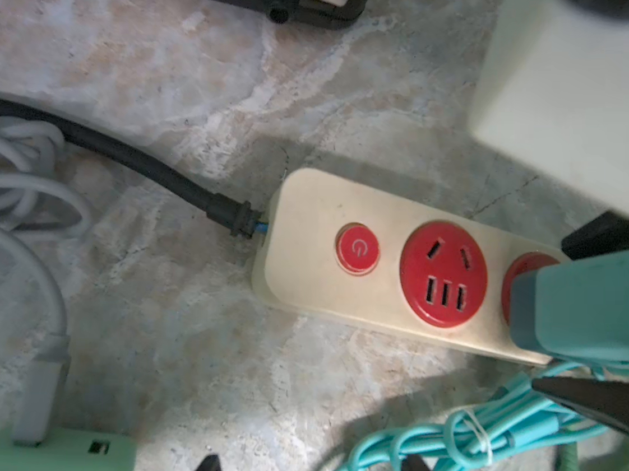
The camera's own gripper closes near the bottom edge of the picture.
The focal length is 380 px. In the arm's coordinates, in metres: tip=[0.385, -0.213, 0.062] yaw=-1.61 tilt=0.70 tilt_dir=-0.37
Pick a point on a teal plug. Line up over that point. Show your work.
Teal plug: pixel (595, 312)
Going straight down, the gripper lands at: (273, 417)
Error right in the picture ≈ 0.084 m
Error up in the picture ≈ 0.036 m
Picture right, in the arm's axes = (cos(yaw), sin(yaw)) = (cos(-1.61), sin(-1.61)) = (-0.039, -0.999)
Picture up, in the arm's axes = (-sin(yaw), cos(yaw)) = (0.999, -0.039)
Move = error right × picture right + error up × picture up = 0.084 × (-0.039, -0.999) + 0.036 × (0.999, -0.039) = (0.033, -0.085) m
Goal = tip + move = (0.385, -0.213) + (0.033, -0.085) = (0.418, -0.298) m
Distance to move = √(0.033² + (-0.085)²) = 0.091 m
Lined up to begin with (within 0.02 m)? 0.091 ≥ 0.02, so no
